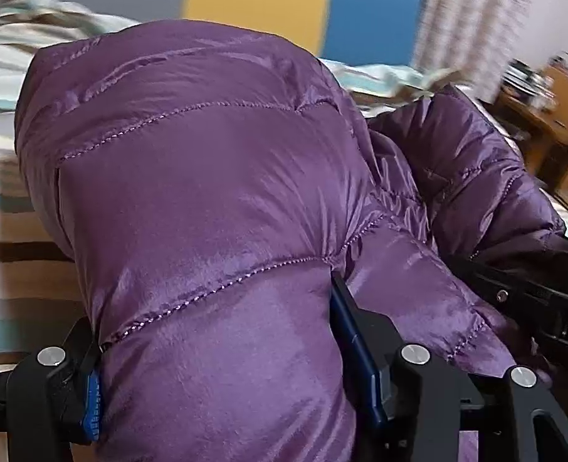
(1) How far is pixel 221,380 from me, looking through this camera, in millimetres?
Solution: Looks like 75 millimetres.
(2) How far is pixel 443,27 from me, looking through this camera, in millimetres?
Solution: Looks like 1145 millimetres.
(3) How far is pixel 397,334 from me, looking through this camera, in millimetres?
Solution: Looks like 91 millimetres.
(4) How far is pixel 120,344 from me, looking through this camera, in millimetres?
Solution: Looks like 76 millimetres.
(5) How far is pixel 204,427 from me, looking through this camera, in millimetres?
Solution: Looks like 69 millimetres.
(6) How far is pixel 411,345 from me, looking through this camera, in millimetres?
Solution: Looks like 84 millimetres.
